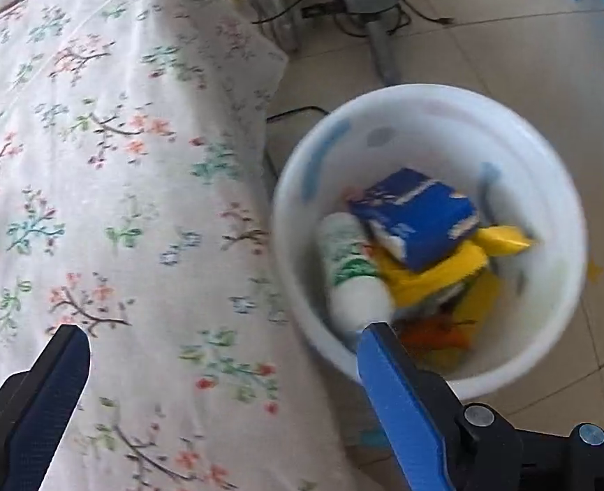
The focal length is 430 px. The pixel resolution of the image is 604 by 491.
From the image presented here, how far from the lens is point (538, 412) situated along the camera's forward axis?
463 mm

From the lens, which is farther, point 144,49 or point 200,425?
point 144,49

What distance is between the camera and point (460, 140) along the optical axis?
285 millimetres

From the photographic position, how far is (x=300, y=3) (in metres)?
0.629

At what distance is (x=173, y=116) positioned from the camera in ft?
0.819

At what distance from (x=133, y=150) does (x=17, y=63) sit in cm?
17.4

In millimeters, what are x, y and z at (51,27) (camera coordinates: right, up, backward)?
(-212, 191, -293)

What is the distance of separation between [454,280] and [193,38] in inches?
9.81

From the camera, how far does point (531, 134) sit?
0.236m

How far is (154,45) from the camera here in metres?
0.271

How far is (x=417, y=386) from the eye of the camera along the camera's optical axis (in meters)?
0.088

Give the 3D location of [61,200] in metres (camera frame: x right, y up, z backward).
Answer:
(-0.148, 0.027, -0.237)

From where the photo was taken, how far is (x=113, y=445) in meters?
0.188

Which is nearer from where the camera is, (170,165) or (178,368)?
(178,368)

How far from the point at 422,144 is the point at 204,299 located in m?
0.192

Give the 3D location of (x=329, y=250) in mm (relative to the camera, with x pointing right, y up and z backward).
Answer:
(18, -3, -283)

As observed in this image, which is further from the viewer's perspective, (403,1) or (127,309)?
(403,1)

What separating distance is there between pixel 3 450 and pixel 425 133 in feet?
0.966

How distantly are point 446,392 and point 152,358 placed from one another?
0.158m

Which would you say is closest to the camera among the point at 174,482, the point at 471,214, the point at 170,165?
the point at 174,482

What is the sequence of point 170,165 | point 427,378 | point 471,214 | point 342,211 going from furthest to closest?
point 342,211 → point 471,214 → point 170,165 → point 427,378

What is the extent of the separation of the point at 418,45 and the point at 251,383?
0.642 m

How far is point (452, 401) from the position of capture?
0.084m
